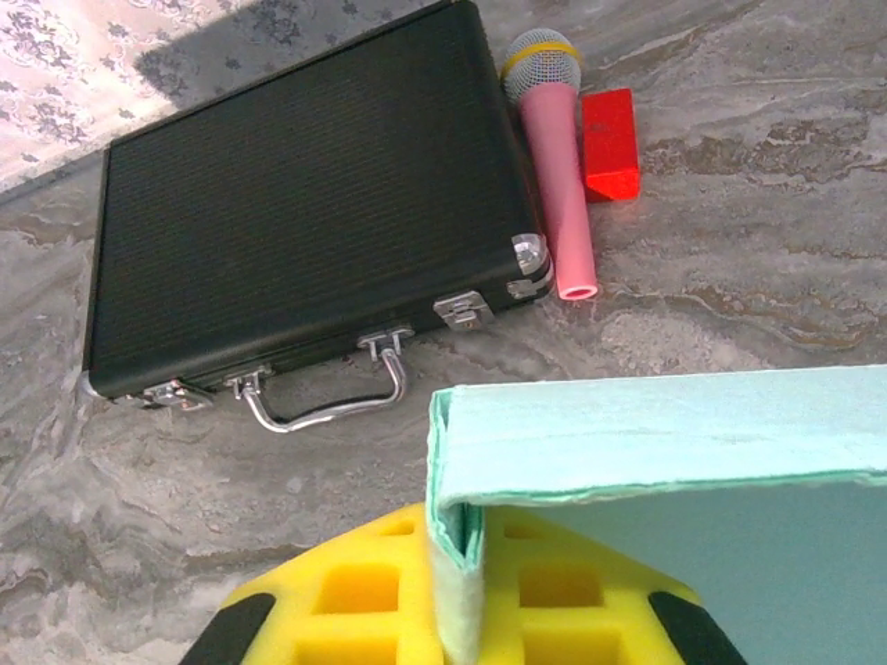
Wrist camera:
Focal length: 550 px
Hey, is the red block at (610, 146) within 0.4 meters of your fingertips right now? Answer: yes
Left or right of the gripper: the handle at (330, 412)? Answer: left
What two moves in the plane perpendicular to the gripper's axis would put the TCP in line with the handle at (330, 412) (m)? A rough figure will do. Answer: left by 0.08 meters, down by 0.12 meters
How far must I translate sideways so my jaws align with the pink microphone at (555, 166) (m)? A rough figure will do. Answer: right by 0.06 meters
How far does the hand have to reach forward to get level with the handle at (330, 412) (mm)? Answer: 214 millimeters
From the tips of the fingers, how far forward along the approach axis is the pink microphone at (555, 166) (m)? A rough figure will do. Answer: 0.27 meters
